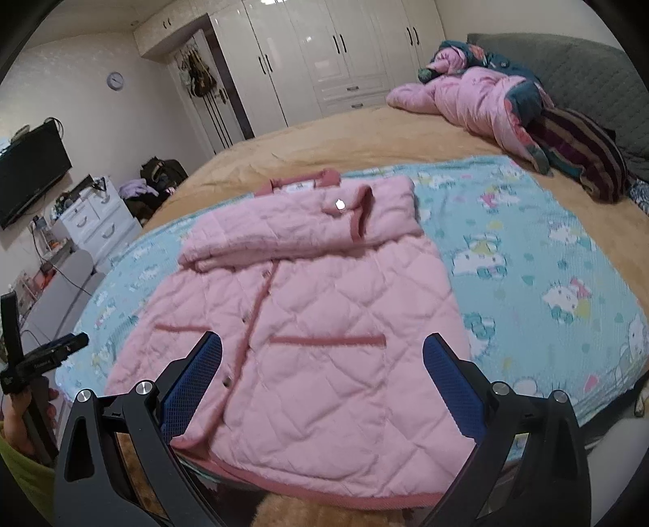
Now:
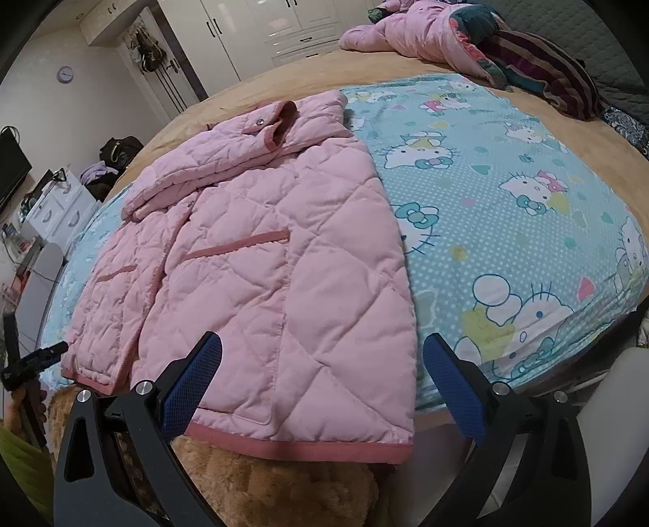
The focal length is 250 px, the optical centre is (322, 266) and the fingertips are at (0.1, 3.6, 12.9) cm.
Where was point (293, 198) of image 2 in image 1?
[387, 305]
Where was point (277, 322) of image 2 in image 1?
[382, 415]
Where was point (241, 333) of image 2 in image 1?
[352, 422]
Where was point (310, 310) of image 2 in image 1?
[410, 409]
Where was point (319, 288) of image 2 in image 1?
[417, 392]
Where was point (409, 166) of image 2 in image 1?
[472, 274]
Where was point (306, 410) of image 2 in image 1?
[405, 476]
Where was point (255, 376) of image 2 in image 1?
[367, 455]
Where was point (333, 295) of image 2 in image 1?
[428, 399]
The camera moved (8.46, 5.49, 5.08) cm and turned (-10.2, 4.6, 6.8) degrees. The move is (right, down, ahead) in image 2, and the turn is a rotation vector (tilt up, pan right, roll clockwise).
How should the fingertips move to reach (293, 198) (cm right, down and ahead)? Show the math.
Same point in image 1: (387, 305)
Lens distortion: small
Corrected for the turn = (387, 305) rotated by (10.2, -4.6, -6.8) degrees = (367, 253)
Shift in x = 367 - 293 = 74 px
Pixels from centre = 367 - 322 = 45 px
Depth = (focal length × move right - pixels from centre × move ahead) / shift = (250 × 8.46 - 45 × 5.08) / 74 = (2115 - 228.6) / 74 = 1886.4 / 74 = 25.5 cm
Right of the camera ≈ -3.1 cm
Down from the camera ≈ -7.2 cm
From the fingertips = (right, down, depth) - fingertips = (-3.1, -7.2, 25.5) - (0.1, 3.6, 12.9) = (-3.2, -10.8, 12.6) cm
Is that point where the fingertips would close? no
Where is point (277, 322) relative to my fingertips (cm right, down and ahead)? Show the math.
Same point in image 1: (382, 415)
Lens distortion: too large to triangulate
Depth by eye ≈ 17.1 cm
Right of the camera = (x - centre x) × depth / focal length = (277 - 322) × 17.1 / 250 = -3.1 cm
Down from the camera = (y - centre y) × depth / focal length = (322 - 266) × 17.1 / 250 = 3.8 cm
From the fingertips = (right, down, depth) - fingertips = (-3.1, 3.8, 17.1) - (0.1, 3.6, 12.9) = (-3.2, 0.2, 4.2) cm
Is that point where the fingertips would close? no
